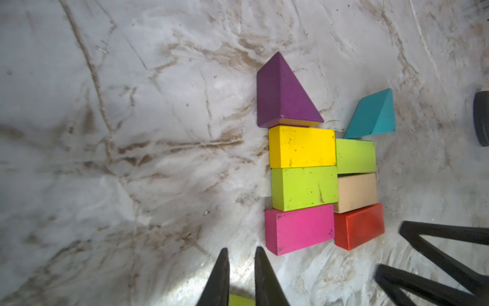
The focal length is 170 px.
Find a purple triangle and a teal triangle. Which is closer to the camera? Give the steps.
Purple triangle: at (282, 95), depth ≈ 11.1 cm
Teal triangle: at (370, 116), depth ≈ 16.8 cm
Compare the depths: 11.1 < 16.8
Closer: purple triangle
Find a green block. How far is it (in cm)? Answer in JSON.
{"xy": [304, 189], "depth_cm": 13.4}
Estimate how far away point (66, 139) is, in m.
0.087
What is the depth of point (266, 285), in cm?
6.7
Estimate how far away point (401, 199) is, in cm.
22.4
